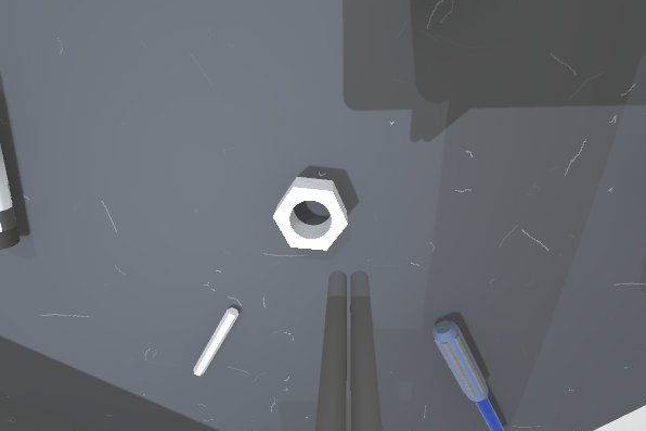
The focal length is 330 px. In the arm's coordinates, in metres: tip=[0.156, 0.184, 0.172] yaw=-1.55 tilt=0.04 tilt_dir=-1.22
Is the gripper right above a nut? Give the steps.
Nut: pixel (304, 230)
Spot straight below the gripper: (342, 188)
Offset right in the picture ≈ -0.020 m
Offset up in the picture ≈ -0.020 m
Picture right, in the arm's axes = (cos(yaw), sin(yaw)) = (cos(-1.55), sin(-1.55)) = (0.021, -1.000)
Picture up, in the arm's axes = (-sin(yaw), cos(yaw)) = (1.000, 0.021)
Move = offset right * picture right + offset up * picture up = -0.020 * (0.021, -1.000) + (-0.020) * (1.000, 0.021) = (-0.020, 0.020) m
Target = tip + move = (0.156, 0.184) + (-0.020, 0.020) = (0.136, 0.204) m
Distance to move = sqrt((-0.020)^2 + 0.020^2) = 0.028 m
Lined up (within 0.02 m)? 0.028 >= 0.02, so no
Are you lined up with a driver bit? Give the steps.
Driver bit: pixel (216, 341)
Spot straight below the gripper: (342, 188)
Offset right in the picture ≈ -0.084 m
Offset up in the picture ≈ -0.100 m
Picture right, in the arm's axes = (cos(yaw), sin(yaw)) = (cos(-1.55), sin(-1.55)) = (0.021, -1.000)
Picture up, in the arm's axes = (-sin(yaw), cos(yaw)) = (1.000, 0.021)
Move = offset right * picture right + offset up * picture up = -0.084 * (0.021, -1.000) + (-0.100) * (1.000, 0.021) = (-0.102, 0.082) m
Target = tip + move = (0.156, 0.184) + (-0.102, 0.082) = (0.054, 0.266) m
Distance to move = sqrt((-0.102)^2 + 0.082^2) = 0.131 m
Lined up (within 0.02 m)? 0.131 >= 0.02, so no
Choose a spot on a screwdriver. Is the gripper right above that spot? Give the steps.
Screwdriver: pixel (467, 372)
Spot straight below the gripper: (342, 188)
Offset right in the picture ≈ 0.083 m
Offset up in the picture ≈ -0.125 m
Picture right, in the arm's axes = (cos(yaw), sin(yaw)) = (cos(-1.55), sin(-1.55)) = (0.021, -1.000)
Picture up, in the arm's axes = (-sin(yaw), cos(yaw)) = (1.000, 0.021)
Move = offset right * picture right + offset up * picture up = 0.083 * (0.021, -1.000) + (-0.125) * (1.000, 0.021) = (-0.123, -0.086) m
Target = tip + move = (0.156, 0.184) + (-0.123, -0.086) = (0.033, 0.098) m
Distance to move = sqrt((-0.123)^2 + (-0.086)^2) = 0.150 m
Lined up (within 0.02 m)? 0.150 >= 0.02, so no
